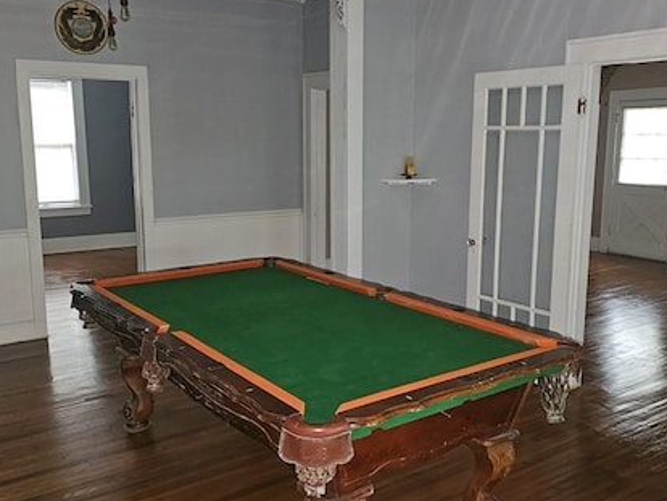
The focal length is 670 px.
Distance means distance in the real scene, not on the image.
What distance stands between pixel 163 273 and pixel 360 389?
1.87m

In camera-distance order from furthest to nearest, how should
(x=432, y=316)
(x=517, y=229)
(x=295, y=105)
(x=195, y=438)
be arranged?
1. (x=295, y=105)
2. (x=517, y=229)
3. (x=195, y=438)
4. (x=432, y=316)

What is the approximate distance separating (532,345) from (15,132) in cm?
416

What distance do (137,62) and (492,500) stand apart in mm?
4514

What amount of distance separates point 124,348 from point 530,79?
109 inches

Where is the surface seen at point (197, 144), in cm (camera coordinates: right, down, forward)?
(-120, -94, 601)

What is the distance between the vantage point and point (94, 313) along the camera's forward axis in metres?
3.03

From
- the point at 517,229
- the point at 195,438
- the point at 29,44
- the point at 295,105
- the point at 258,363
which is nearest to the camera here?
the point at 258,363

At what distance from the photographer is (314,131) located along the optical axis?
6433 millimetres

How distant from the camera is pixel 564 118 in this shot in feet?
12.6

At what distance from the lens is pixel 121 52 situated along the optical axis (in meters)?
5.53

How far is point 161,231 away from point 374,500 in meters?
3.66

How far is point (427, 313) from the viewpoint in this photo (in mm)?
2862

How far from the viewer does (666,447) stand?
3323mm

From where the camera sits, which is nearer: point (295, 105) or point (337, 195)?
point (337, 195)

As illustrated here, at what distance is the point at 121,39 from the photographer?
551 cm

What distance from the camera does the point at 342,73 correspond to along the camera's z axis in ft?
15.3

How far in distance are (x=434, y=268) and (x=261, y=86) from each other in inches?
99.5

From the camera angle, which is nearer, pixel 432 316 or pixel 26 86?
pixel 432 316

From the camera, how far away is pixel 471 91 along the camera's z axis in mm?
4531

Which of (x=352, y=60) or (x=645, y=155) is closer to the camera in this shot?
(x=352, y=60)

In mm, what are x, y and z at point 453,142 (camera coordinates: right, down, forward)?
(844, -756, 4729)

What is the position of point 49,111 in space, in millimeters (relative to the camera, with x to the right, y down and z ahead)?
(-3666, -1784, 8862)
